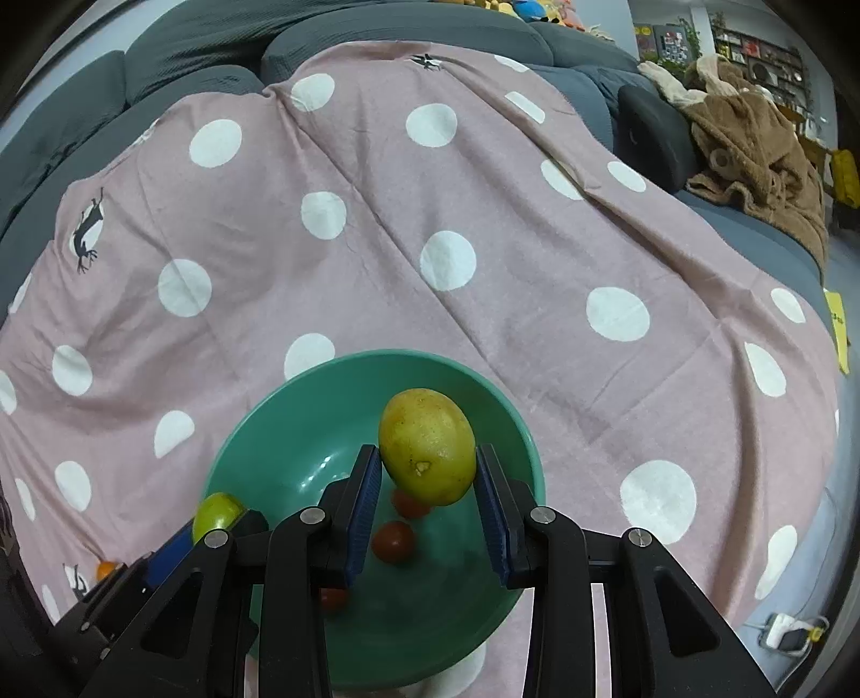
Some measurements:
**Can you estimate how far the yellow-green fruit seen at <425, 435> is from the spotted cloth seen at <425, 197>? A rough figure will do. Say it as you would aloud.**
Thirteen inches.

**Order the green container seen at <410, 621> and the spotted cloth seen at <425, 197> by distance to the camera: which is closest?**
The green container.

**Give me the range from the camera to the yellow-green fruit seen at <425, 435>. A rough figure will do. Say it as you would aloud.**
Four inches.

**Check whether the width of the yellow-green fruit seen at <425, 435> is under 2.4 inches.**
Yes.

